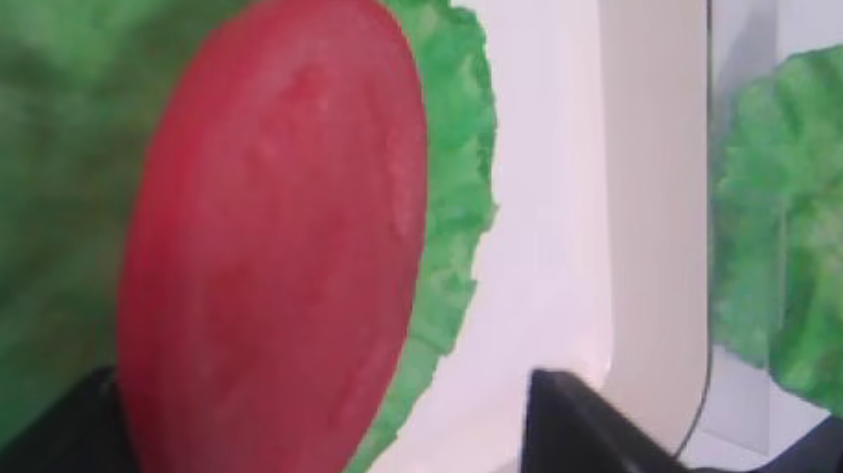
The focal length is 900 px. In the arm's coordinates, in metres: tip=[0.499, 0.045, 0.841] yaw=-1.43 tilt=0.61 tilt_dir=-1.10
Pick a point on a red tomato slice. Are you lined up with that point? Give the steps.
Red tomato slice: pixel (275, 275)
Where the gripper would land if it went straight down: (319, 392)
Error right in the image ≈ -0.008 m
Error up in the image ≈ 0.019 m
Image right, in the arm's axes = (cos(yaw), sin(yaw)) = (cos(-1.43), sin(-1.43)) = (0.140, -0.990)
Image up, in the arm's axes = (-sin(yaw), cos(yaw)) = (0.990, 0.140)
Move = error right · image right + error up · image up = -0.008 · (0.140, -0.990) + 0.019 · (0.990, 0.140) = (0.018, 0.011) m
Goal = tip + move = (0.499, 0.045) + (0.018, 0.011) = (0.517, 0.056) m
Distance to move = √(0.018² + 0.011²) = 0.021 m
Lined up (within 0.02 m)? 0.021 ≥ 0.02, so no
